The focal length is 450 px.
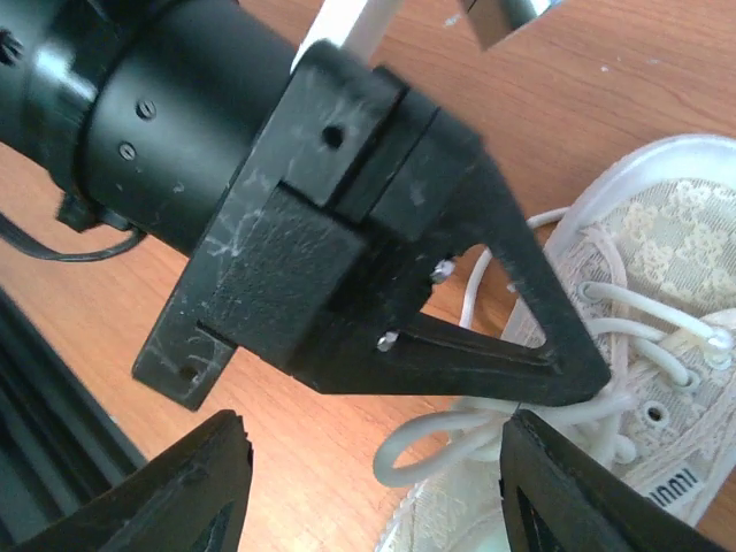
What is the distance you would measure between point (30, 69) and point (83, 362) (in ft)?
0.778

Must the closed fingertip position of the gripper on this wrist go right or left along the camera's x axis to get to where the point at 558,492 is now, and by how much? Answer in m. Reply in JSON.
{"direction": "right", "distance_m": 0.027}

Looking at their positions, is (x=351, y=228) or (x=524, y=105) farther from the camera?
(x=524, y=105)

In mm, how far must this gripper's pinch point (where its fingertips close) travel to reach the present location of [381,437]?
127

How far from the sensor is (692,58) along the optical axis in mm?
241

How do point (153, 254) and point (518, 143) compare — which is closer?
point (518, 143)

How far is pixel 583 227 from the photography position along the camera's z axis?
0.590ft

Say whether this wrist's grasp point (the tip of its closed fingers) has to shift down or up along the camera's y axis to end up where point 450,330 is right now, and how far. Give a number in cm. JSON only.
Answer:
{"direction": "up", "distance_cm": 1.8}

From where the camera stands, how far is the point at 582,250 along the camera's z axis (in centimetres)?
17.3

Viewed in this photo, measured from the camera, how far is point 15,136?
94 millimetres

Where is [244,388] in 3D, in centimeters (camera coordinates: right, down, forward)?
(-6.7, 6.0, 24.0)

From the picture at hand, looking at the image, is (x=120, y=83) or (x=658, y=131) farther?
(x=658, y=131)

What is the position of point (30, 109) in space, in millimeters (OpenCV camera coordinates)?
(-66, -32, 87)

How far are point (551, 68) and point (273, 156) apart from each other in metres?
0.254

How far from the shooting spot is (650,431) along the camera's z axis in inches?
5.65

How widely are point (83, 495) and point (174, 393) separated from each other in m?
0.229

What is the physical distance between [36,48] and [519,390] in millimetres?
128

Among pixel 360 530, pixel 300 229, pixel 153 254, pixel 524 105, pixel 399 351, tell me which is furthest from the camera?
pixel 153 254

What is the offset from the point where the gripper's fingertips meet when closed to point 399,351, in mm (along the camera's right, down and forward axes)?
(6, -15, 14)

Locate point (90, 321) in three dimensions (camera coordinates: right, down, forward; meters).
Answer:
(-0.175, 0.029, 0.280)

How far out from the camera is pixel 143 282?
28.0 centimetres

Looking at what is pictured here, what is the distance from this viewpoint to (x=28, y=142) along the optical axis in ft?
0.310

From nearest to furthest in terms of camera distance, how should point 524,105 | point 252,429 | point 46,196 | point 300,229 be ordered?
point 300,229, point 252,429, point 524,105, point 46,196

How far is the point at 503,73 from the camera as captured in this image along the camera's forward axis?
26.8 cm

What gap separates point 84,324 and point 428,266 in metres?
0.269

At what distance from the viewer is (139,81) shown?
3.25 inches

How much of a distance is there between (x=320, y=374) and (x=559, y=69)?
0.802 feet
